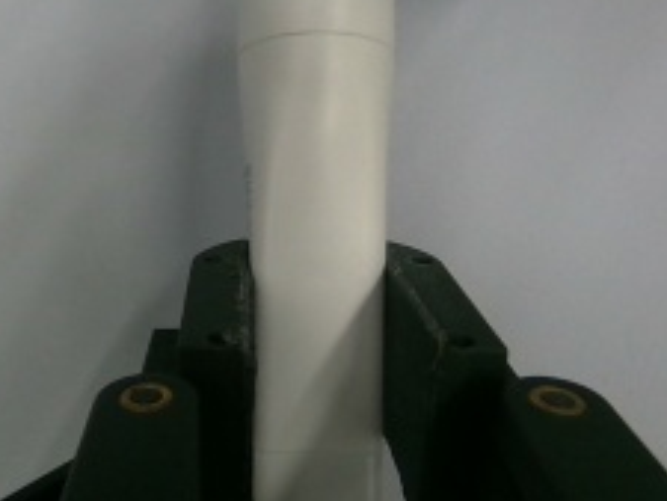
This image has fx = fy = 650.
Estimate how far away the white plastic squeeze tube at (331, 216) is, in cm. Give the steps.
Real span ≈ 1.9 cm
Opposite edges: (253, 216), (383, 216)
Span in pixels = 383 - 253 = 130 px
Distance = focal length × real span / span in pixels = 650 × 1.9 / 130 = 9.5 cm
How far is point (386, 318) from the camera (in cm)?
9.5
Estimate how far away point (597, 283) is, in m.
0.13
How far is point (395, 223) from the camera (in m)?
0.13
